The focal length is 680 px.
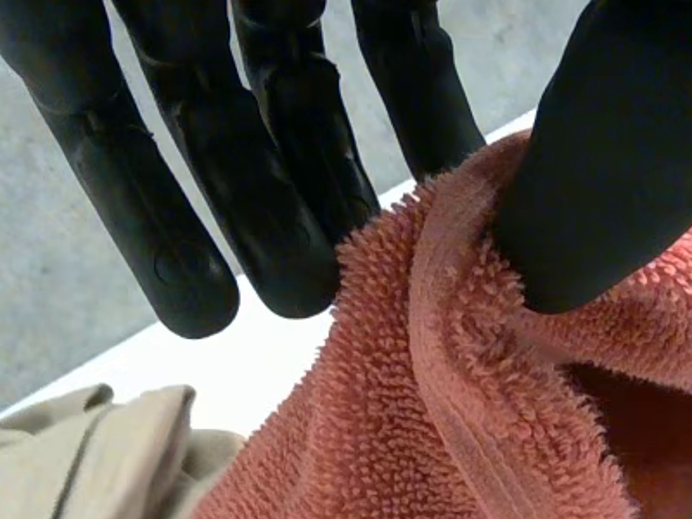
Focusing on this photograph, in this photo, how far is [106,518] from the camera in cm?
26.3

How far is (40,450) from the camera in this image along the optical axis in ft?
1.100

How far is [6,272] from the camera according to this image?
65.5 centimetres

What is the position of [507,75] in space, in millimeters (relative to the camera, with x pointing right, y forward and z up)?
(214, 911, 241)

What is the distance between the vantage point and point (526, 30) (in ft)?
3.011

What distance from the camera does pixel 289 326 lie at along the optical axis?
551 millimetres

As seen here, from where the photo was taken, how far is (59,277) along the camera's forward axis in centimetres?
67.7

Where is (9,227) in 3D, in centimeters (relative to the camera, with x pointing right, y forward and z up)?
(-31.4, 65.2, 2.9)

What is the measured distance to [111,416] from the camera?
0.321 meters

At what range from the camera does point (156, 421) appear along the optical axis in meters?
0.293

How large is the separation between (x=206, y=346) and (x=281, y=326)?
7.3 centimetres

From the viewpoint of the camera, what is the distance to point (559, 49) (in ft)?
3.109

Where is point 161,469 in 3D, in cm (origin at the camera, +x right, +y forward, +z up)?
(-7.9, 28.6, -9.0)
